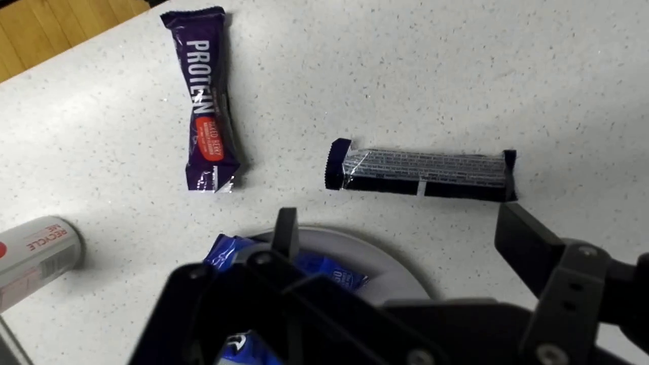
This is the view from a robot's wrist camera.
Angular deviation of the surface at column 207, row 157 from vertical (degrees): 80
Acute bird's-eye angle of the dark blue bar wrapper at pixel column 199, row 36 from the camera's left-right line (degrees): 85
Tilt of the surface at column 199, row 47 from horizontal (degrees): 17
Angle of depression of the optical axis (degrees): 76
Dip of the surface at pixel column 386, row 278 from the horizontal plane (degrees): 15
